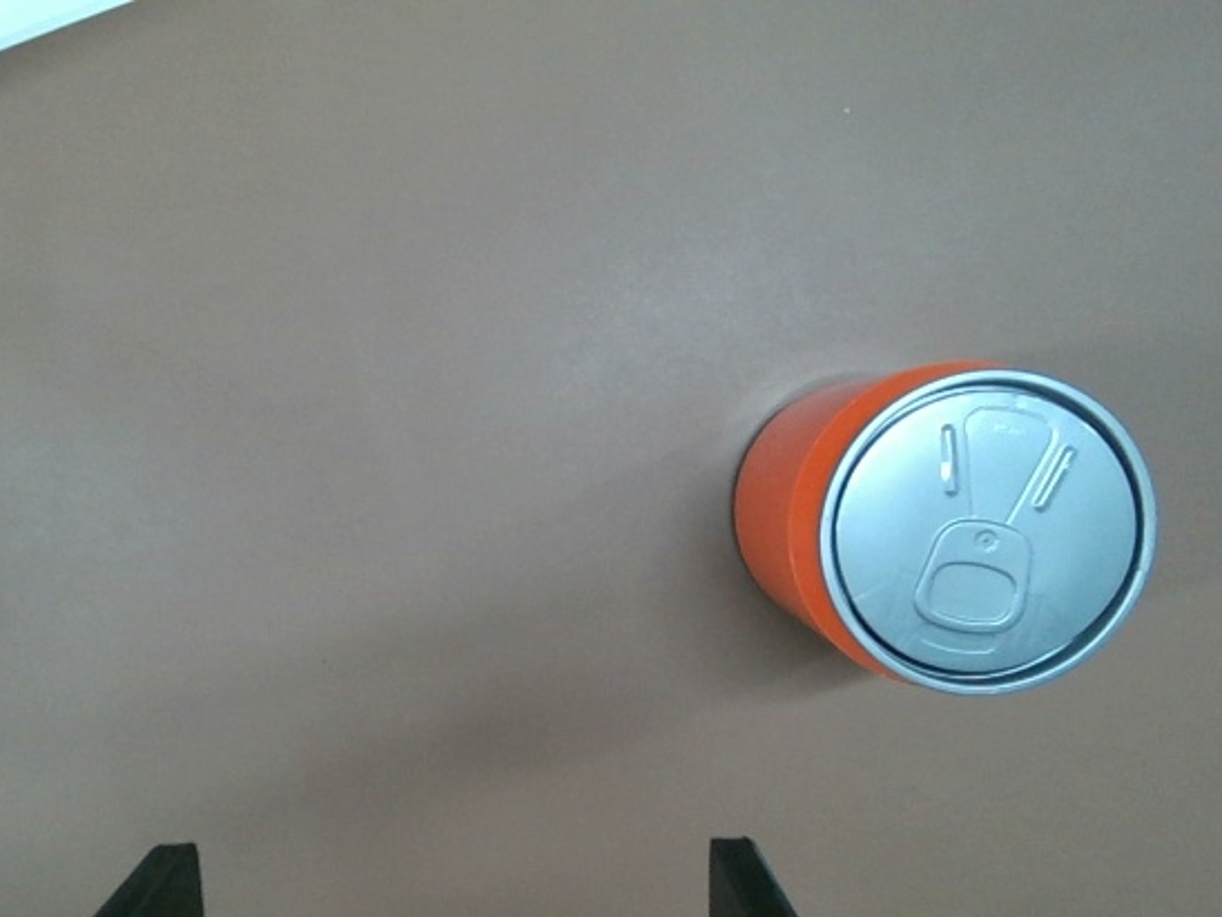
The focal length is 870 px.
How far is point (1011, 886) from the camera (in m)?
0.656
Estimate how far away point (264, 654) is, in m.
0.684
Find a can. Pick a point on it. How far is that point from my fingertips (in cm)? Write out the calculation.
Where the fingertips would meet: pixel (457, 853), depth ≈ 16.4 cm
Can: pixel (951, 518), depth ≈ 43.4 cm
Forward = object depth - fingertip depth = 43.4 - 16.4 = 27.0 cm
Right of the fingertips ≈ 23.2 cm
Down from the fingertips ≈ -7.0 cm
Straight-line distance = sqrt(forward^2 + right^2 + down^2) = sqrt(27.0^2 + 23.2^2 + (-7.0)^2) = 36.3 cm
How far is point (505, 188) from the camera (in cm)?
62.3
